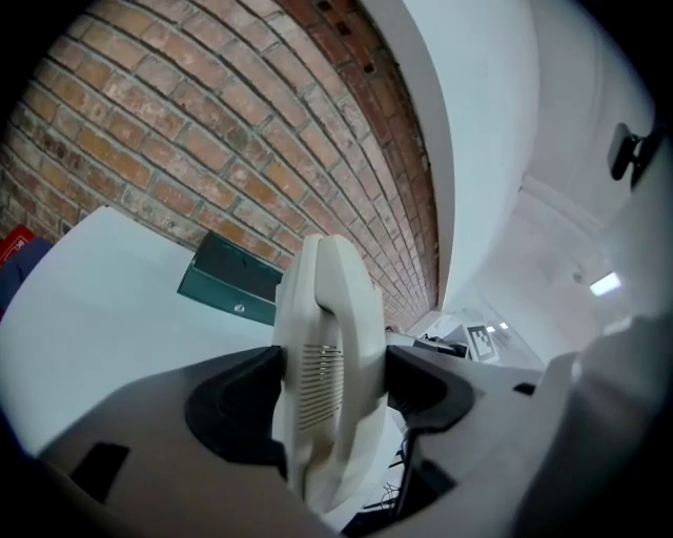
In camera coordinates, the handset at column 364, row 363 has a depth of 2.7in.
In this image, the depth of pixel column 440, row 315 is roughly 98.0in.
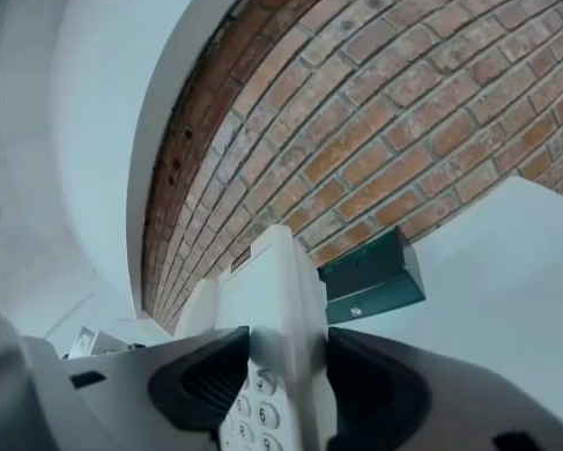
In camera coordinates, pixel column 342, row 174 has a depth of 14.6in.
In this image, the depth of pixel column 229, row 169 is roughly 18.7in.
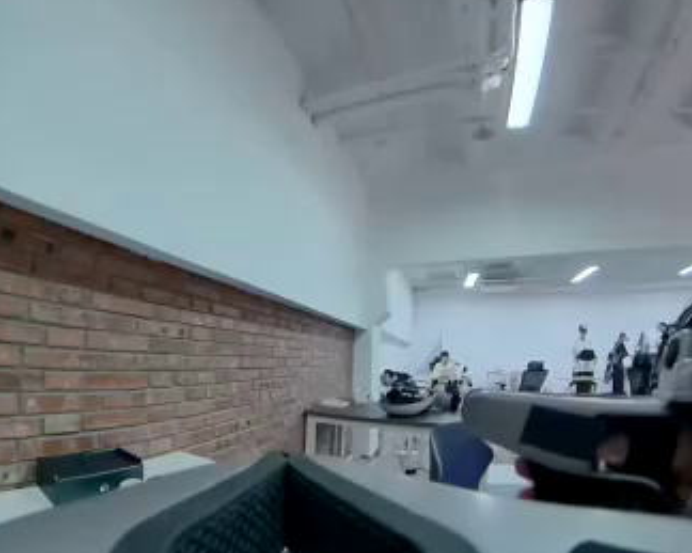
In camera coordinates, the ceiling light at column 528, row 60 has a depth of 74.0in.
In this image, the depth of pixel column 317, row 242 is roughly 86.4in.
